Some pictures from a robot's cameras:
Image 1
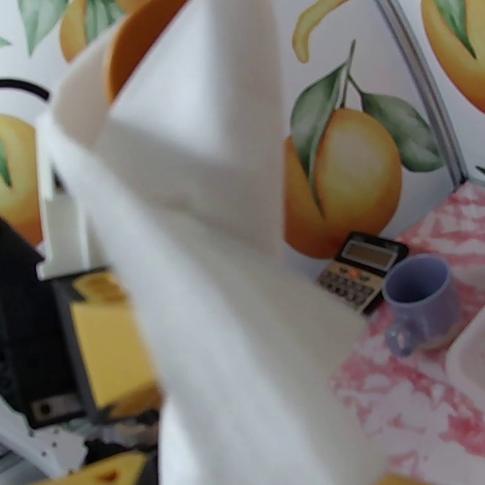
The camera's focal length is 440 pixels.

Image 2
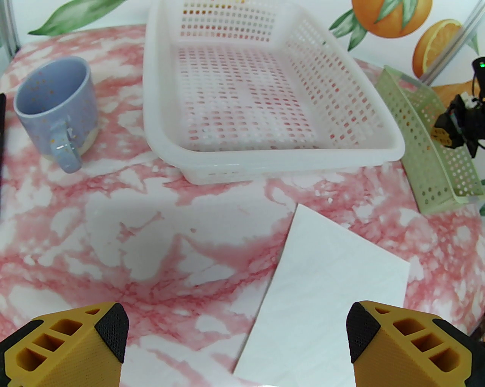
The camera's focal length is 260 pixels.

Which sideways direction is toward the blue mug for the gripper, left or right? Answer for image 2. Left
